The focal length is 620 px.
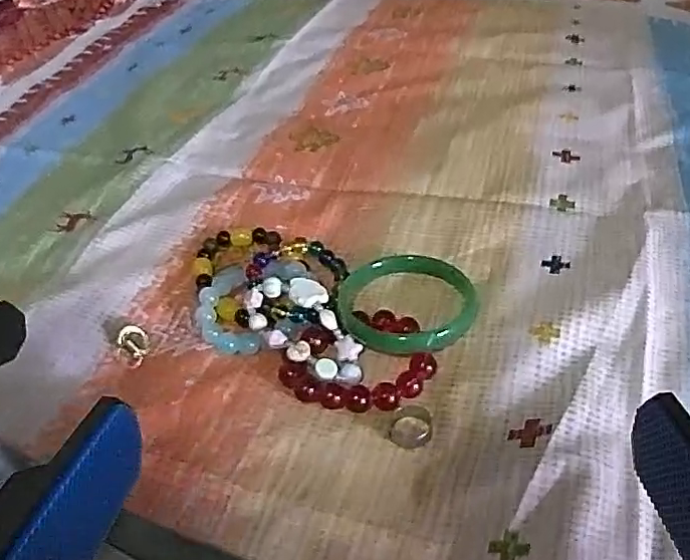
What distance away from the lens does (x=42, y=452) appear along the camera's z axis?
0.280 metres

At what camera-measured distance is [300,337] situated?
1.057 ft

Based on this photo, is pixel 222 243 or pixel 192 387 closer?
pixel 192 387

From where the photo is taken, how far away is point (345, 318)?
1.032 feet

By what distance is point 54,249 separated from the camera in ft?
1.320

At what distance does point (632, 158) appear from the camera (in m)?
0.404

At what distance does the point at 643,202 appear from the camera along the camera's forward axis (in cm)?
36.4

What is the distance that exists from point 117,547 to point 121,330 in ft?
0.457

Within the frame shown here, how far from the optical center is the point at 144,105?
0.556 m

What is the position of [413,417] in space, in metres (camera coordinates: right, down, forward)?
(0.031, 0.064, 0.280)

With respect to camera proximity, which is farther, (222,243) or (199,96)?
(199,96)

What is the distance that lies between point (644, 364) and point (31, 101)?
648mm

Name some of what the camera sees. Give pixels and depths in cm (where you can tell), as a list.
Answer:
- green bangle [412,302]
- small ring [409,430]
- gold pendant [132,340]: 33.4 cm
- dark red bead bracelet [359,401]

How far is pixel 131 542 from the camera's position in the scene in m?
0.212

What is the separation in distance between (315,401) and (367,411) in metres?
0.026

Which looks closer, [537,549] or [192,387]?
[537,549]

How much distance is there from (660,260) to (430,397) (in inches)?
6.30

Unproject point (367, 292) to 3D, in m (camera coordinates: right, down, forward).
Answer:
(0.012, 0.007, 0.346)
